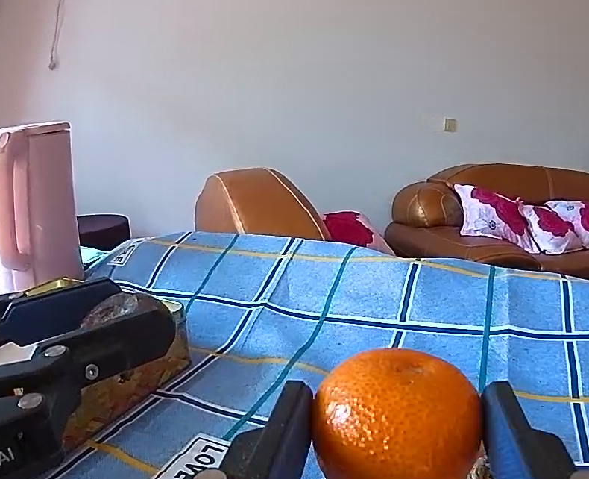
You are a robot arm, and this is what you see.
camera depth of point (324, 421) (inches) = 4.1
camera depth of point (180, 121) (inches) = 99.3
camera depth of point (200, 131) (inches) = 100.9
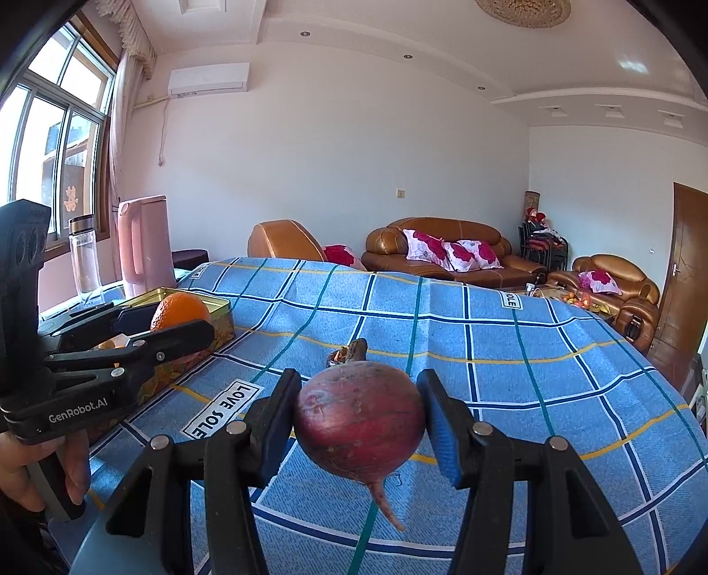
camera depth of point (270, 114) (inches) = 80.2
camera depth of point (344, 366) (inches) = 3.9
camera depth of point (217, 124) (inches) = 73.5
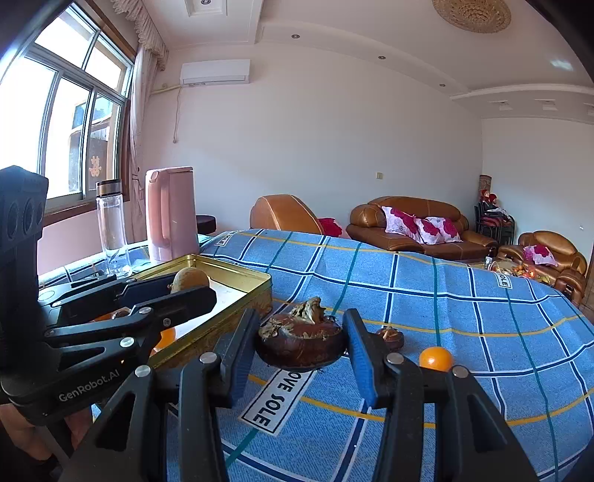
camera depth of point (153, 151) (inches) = 79.3
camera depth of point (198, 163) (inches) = 87.0
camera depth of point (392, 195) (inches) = 112.2
